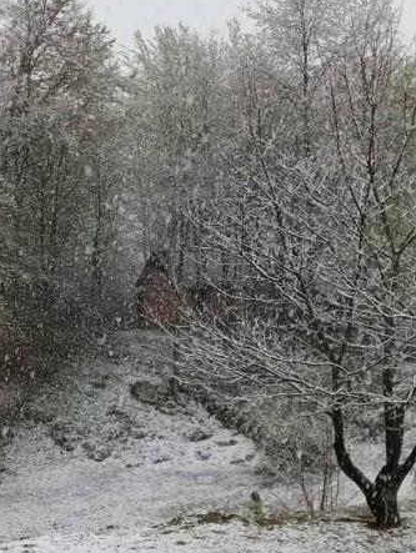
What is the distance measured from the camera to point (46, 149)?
20.7 m

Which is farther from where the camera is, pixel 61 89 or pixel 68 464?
pixel 61 89

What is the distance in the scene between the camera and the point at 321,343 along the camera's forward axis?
7356 millimetres

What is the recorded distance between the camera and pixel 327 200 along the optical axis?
7.18 m

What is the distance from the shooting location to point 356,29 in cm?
1026

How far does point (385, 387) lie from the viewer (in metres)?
7.18

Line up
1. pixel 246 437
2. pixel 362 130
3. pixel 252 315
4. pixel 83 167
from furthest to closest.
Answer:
pixel 83 167, pixel 246 437, pixel 252 315, pixel 362 130

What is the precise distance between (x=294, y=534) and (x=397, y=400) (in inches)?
85.6

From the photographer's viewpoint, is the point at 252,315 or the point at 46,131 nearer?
the point at 252,315

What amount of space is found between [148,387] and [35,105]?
8.92 meters

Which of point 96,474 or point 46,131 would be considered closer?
point 96,474

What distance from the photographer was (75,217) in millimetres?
23162

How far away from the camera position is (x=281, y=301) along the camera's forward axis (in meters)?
7.36

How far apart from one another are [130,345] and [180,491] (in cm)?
896

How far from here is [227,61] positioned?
24.9 m

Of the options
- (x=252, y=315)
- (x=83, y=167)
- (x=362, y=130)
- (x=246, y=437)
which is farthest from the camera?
(x=83, y=167)

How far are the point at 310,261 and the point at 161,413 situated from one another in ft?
39.3

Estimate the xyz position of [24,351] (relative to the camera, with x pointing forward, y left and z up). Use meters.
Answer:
(19.17, 5.29, -2.16)

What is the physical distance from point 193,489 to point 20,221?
10248 millimetres

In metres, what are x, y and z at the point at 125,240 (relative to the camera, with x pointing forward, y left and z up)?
(28.40, 3.54, 1.59)

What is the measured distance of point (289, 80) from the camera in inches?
713

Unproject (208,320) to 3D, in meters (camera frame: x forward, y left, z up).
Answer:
(19.54, -0.02, -1.30)

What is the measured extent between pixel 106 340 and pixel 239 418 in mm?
6662
